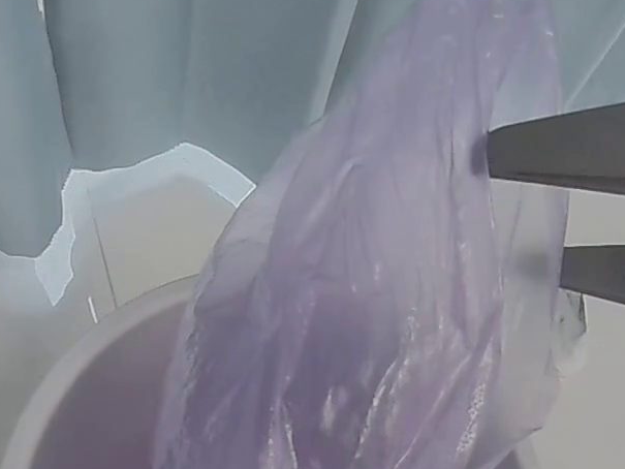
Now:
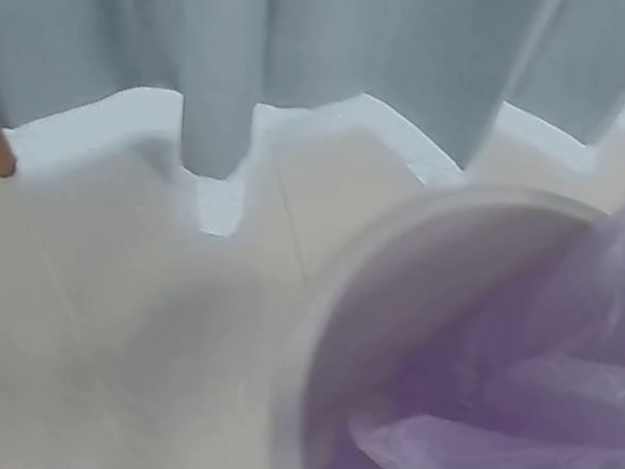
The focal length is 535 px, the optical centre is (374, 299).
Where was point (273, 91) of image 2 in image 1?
[81, 155]
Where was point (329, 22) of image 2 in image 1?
[119, 83]
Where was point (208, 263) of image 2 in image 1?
[31, 338]
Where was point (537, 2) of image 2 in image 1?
[318, 40]
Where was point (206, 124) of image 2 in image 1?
out of view
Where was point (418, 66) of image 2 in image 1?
[223, 112]
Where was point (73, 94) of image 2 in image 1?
out of view
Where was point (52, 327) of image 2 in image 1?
out of view
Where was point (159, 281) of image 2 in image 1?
out of view
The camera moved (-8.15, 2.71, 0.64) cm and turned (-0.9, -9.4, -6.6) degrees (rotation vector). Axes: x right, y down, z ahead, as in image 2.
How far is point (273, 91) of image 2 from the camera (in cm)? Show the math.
Match in image 1: (81, 155)
Lens distortion: too large to triangulate
Estimated depth ≈ 46.4 cm
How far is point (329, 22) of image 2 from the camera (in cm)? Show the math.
Match in image 1: (119, 83)
Lens distortion: too large to triangulate
Estimated depth ≈ 41.2 cm
